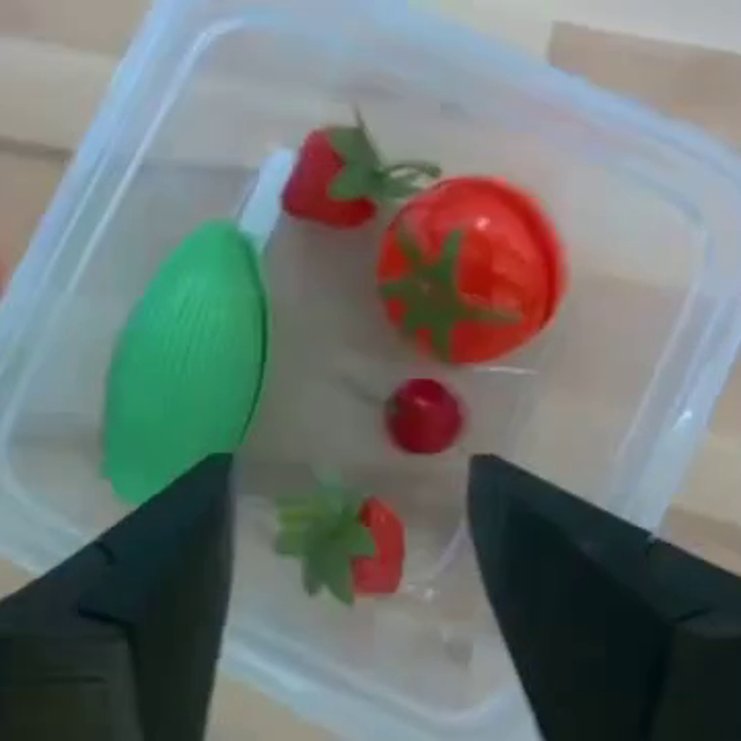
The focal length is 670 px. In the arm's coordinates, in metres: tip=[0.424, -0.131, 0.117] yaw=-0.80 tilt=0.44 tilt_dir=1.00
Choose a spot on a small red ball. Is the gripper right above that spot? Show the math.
Small red ball: at (425, 414)
Spot straight below the gripper: (377, 449)
Gap right in the picture ≈ 0.015 m
Gap up in the picture ≈ 0.012 m
Picture right, in the arm's axes = (cos(yaw), sin(yaw)) = (cos(-0.80), sin(-0.80)) = (0.697, -0.717)
Picture up, in the arm's axes = (-sin(yaw), cos(yaw)) = (0.717, 0.697)
Move = gap right × picture right + gap up × picture up = 0.015 × (0.697, -0.717) + 0.012 × (0.717, 0.697) = (0.019, -0.002) m
Goal = tip + move = (0.424, -0.131) + (0.019, -0.002) = (0.443, -0.133) m
Length of the move = √(0.019² + (-0.002)²) = 0.019 m
Lined up (within 0.02 m)? 0.019 < 0.02, so yes
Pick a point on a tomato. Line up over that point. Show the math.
Tomato: at (470, 266)
Spot straight below the gripper: (377, 449)
Gap right in the picture ≈ 0.026 m
Gap up in the picture ≈ 0.053 m
Picture right, in the arm's axes = (cos(yaw), sin(yaw)) = (cos(-0.80), sin(-0.80)) = (0.697, -0.717)
Picture up, in the arm's axes = (-sin(yaw), cos(yaw)) = (0.717, 0.697)
Move = gap right × picture right + gap up × picture up = 0.026 × (0.697, -0.717) + 0.053 × (0.717, 0.697) = (0.056, 0.018) m
Goal = tip + move = (0.424, -0.131) + (0.056, 0.018) = (0.480, -0.113) m
Length of the move = √(0.056² + 0.018²) = 0.059 m
Lined up to begin with (within 0.02 m)? 0.059 ≥ 0.02, so no
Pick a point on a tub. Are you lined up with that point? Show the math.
Tub: at (721, 208)
Spot straight below the gripper: (377, 449)
Gap right in the picture ≈ 0.119 m
Gap up in the picture ≈ 0.084 m
Picture right, in the arm's axes = (cos(yaw), sin(yaw)) = (cos(-0.80), sin(-0.80)) = (0.697, -0.717)
Picture up, in the arm's axes = (-sin(yaw), cos(yaw)) = (0.717, 0.697)
Move = gap right × picture right + gap up × picture up = 0.119 × (0.697, -0.717) + 0.084 × (0.717, 0.697) = (0.143, -0.027) m
Goal = tip + move = (0.424, -0.131) + (0.143, -0.027) = (0.567, -0.158) m
Length of the move = √(0.143² + (-0.027)²) = 0.146 m
Lined up (within 0.02 m)? 0.146 ≥ 0.02, so no
